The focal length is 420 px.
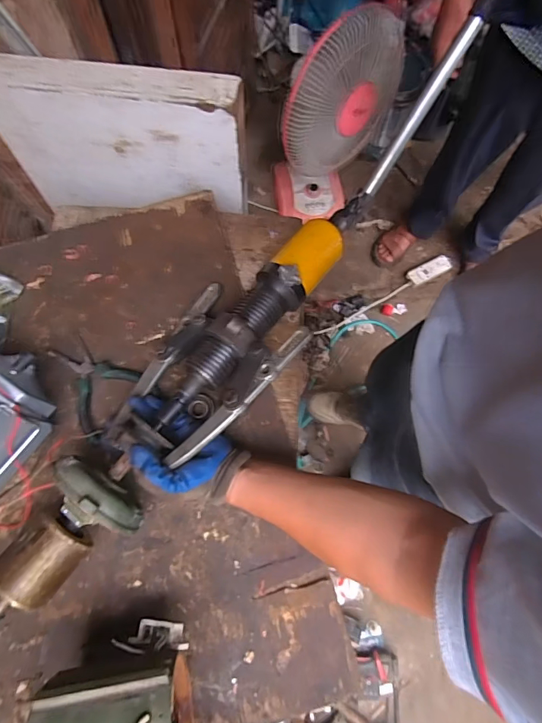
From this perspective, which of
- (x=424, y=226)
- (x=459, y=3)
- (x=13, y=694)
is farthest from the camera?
(x=424, y=226)

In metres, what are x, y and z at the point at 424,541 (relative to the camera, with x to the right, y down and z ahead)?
(0.125, 0.147, 0.342)

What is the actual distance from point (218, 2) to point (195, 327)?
100.7 cm

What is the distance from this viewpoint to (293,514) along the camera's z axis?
416 millimetres

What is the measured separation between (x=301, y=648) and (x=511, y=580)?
0.34 metres

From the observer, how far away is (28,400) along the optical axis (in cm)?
45.1

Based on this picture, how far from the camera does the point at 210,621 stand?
495mm

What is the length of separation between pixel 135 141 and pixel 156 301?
0.791ft

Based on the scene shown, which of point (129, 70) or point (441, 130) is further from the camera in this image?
point (441, 130)

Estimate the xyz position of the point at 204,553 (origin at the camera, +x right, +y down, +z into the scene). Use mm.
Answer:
(-81, 234, 513)

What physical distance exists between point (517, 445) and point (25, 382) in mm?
474

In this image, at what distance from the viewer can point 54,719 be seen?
1.195 feet

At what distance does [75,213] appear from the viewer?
63.3 cm

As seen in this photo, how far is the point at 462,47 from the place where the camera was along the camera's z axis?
1.726 ft

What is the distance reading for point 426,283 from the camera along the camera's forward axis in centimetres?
143.0

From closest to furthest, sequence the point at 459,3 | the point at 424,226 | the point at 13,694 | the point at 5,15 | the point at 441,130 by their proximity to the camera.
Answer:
1. the point at 13,694
2. the point at 5,15
3. the point at 459,3
4. the point at 424,226
5. the point at 441,130

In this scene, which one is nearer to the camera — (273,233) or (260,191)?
(273,233)

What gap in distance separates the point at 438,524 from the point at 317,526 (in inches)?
4.32

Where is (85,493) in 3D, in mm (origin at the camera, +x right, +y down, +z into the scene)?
(-184, 130, 416)

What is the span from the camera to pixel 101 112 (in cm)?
57.2

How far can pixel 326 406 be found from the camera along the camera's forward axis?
1.31 metres

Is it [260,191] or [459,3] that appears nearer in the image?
[459,3]

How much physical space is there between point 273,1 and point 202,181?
1191 millimetres
